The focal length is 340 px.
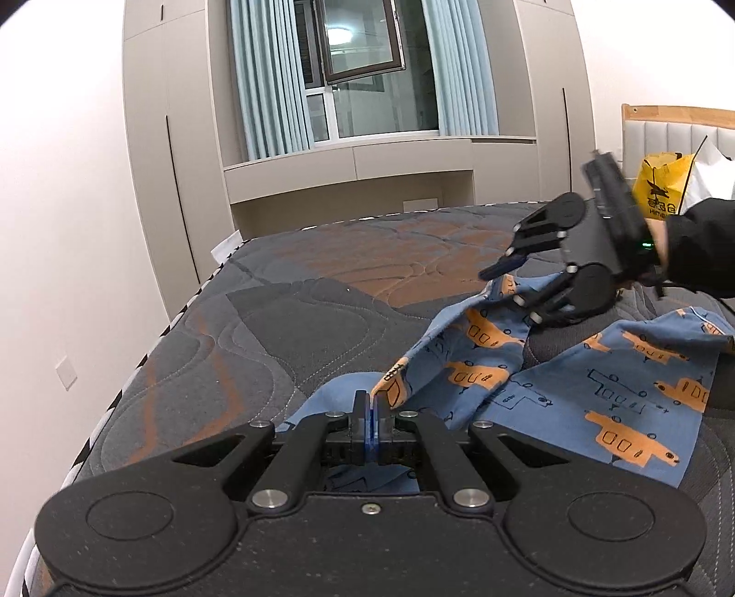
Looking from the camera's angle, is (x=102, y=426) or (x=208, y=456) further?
(x=102, y=426)

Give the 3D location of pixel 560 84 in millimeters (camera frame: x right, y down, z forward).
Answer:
(1190, -1484, 1572)

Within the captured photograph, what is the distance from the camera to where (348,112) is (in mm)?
2183

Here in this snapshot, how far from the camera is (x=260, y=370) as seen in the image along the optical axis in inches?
16.04

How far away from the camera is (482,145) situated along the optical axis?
1.70m

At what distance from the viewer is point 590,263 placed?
0.826 ft

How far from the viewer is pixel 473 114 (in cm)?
200.4

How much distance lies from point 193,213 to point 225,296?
124.7 cm

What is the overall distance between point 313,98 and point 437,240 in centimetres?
185.0

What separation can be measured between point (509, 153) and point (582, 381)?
6.102 ft

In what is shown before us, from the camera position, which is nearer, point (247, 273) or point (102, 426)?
point (102, 426)

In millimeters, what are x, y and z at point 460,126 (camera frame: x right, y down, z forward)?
(594, -1301, 2026)

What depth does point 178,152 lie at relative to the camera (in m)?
1.45

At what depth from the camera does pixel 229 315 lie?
584mm

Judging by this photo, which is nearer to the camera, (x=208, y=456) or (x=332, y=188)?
(x=208, y=456)

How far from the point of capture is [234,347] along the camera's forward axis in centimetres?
47.5

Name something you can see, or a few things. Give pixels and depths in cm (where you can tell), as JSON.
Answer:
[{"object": "mattress", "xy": [275, 331], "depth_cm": 50.4}, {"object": "yellow bag", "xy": [657, 188]}, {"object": "dark sleeve", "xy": [698, 248]}]

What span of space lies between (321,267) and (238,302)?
8.64 inches
